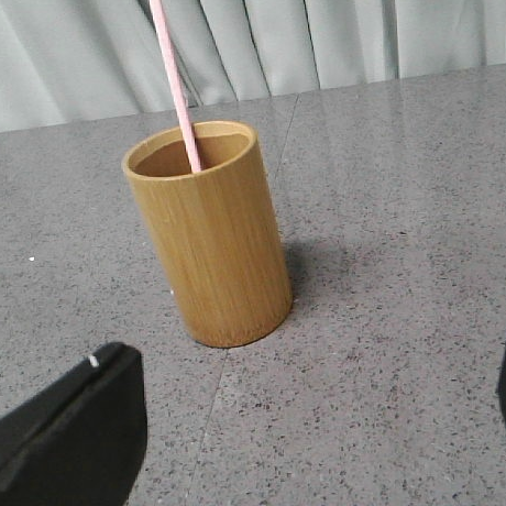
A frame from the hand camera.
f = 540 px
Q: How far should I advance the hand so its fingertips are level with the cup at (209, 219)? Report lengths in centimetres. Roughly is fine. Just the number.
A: 19
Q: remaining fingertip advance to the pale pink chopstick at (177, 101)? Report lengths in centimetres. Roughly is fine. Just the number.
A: 25
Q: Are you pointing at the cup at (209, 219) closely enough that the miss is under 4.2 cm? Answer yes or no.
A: No.
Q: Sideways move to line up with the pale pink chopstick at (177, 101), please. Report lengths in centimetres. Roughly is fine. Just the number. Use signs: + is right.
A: -9
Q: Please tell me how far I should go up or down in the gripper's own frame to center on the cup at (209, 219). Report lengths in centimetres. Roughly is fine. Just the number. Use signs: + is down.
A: 3
